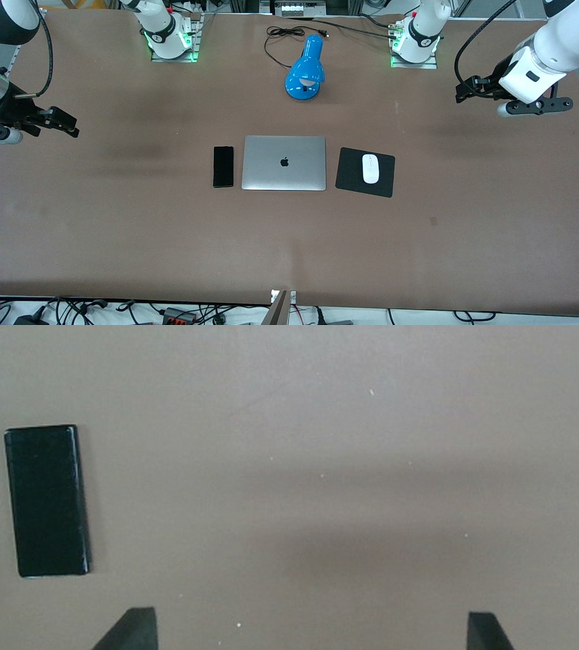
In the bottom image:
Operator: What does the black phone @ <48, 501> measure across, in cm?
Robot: The black phone @ <48, 501>: about 7.6 cm.
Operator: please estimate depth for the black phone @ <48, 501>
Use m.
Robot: 0.540 m, roughly.
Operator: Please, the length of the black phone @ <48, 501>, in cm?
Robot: It's about 15.6 cm long.
